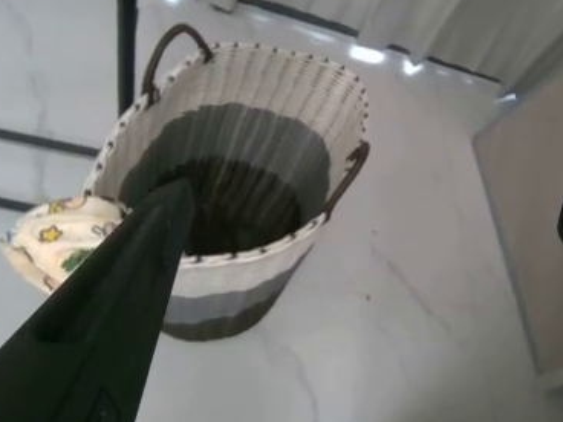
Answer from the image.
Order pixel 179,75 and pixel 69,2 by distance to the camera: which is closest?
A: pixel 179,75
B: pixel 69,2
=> A: pixel 179,75
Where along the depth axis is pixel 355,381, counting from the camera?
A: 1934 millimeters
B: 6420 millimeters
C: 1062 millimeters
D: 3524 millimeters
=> C: 1062 millimeters
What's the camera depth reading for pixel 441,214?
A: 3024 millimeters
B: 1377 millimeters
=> B: 1377 millimeters
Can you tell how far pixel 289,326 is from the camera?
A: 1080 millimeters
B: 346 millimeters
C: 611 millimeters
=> A: 1080 millimeters
